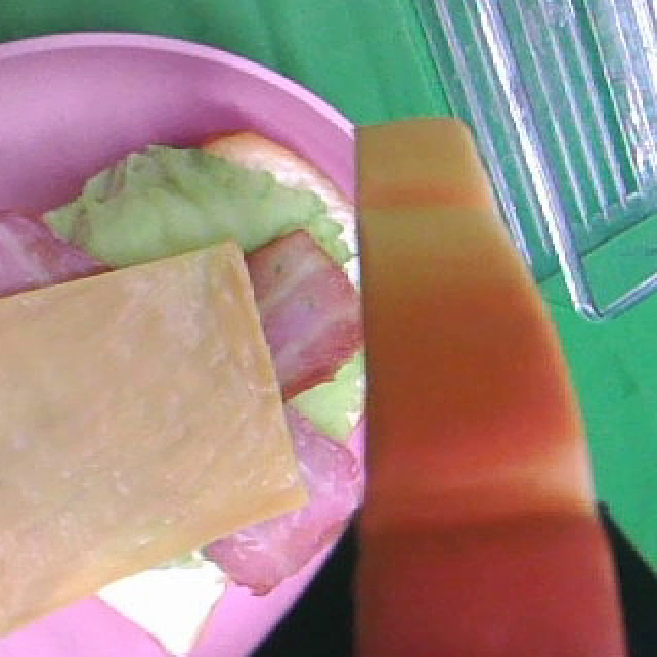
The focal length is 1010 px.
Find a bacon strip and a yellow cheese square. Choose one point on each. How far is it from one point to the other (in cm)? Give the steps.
Bacon strip: at (305, 297), depth ≈ 29.9 cm
Yellow cheese square: at (105, 406), depth ≈ 26.5 cm
Difference across the image ≈ 5.5 cm
Depth difference = 29.9 - 26.5 = 3.4 cm
Distance = √(difference across the image² + depth difference²) = √(5.5² + 3.4²) = 6.5 cm
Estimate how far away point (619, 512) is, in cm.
42.6
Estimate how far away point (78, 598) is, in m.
0.261
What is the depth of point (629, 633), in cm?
8.7
